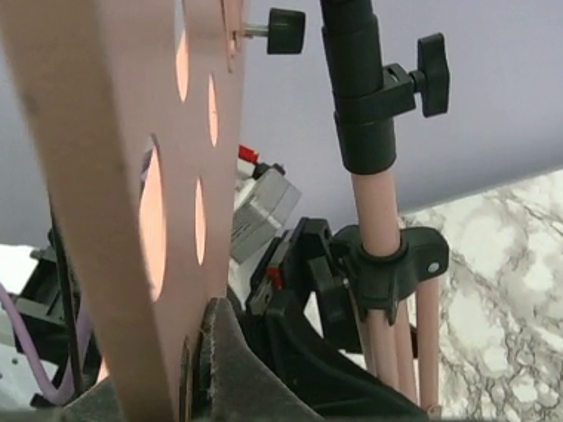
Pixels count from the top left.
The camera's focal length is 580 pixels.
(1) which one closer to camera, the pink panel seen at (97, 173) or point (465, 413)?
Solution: The pink panel seen at (97, 173).
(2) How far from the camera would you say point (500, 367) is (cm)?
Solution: 60.5 centimetres.
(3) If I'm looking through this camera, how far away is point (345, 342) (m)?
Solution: 0.374 metres.
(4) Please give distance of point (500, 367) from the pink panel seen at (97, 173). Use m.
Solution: 0.624 metres.
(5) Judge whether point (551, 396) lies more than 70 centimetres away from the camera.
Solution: Nope.
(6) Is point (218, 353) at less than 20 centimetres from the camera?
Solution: Yep.
